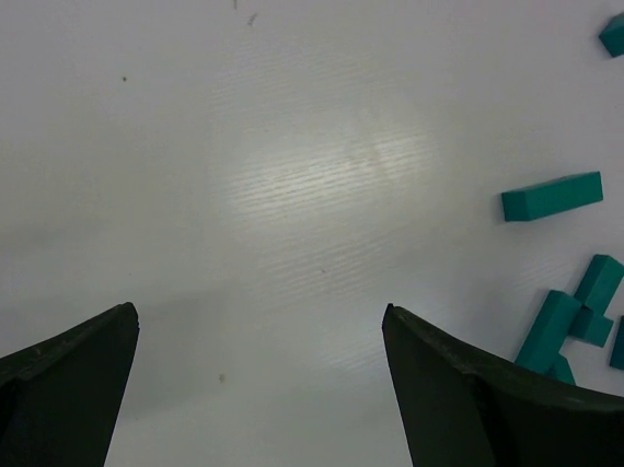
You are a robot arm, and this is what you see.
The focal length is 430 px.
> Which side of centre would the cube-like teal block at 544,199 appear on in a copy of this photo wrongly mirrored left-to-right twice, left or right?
Right
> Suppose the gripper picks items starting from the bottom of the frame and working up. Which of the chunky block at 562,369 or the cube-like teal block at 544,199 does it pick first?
The chunky block
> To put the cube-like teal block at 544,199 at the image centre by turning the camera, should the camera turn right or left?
Right
